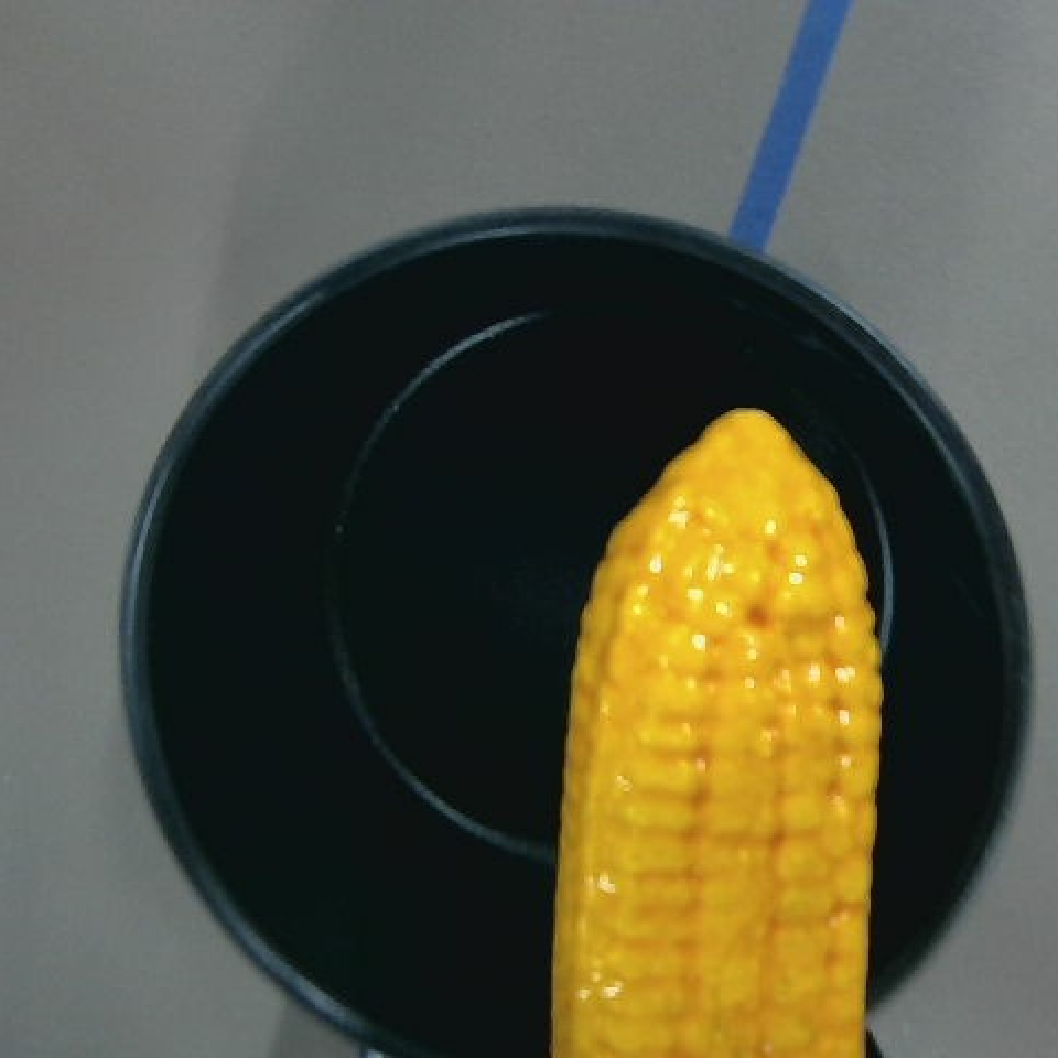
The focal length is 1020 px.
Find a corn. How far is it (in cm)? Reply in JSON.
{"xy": [726, 677], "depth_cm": 12.5}
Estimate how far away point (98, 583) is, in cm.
29.1
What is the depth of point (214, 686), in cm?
22.4
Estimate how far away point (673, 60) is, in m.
0.255
